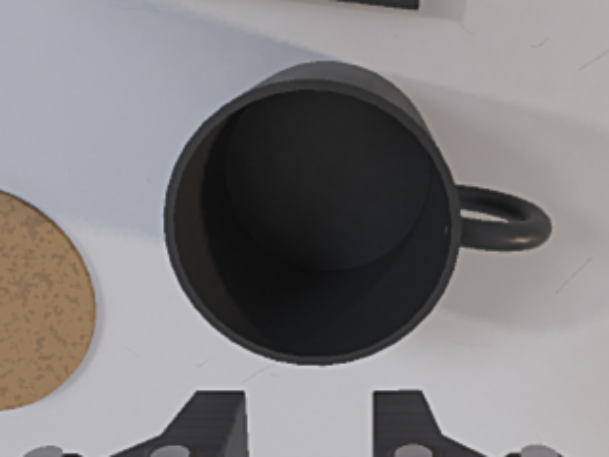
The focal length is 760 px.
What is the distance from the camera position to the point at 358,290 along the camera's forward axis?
0.954 ft

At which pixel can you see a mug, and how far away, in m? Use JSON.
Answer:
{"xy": [326, 218], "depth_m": 0.315}

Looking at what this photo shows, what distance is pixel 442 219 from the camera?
0.251 meters

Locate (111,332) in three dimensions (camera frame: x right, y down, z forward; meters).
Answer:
(-0.083, 0.045, 0.341)

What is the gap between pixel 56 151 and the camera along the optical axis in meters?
0.321

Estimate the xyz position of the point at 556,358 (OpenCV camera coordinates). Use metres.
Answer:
(0.112, 0.058, 0.328)

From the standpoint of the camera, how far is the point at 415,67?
0.985 ft

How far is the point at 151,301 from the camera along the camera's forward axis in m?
0.336

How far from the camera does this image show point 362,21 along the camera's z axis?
0.976 ft

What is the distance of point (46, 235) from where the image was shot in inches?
12.88

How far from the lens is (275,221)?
31.8cm
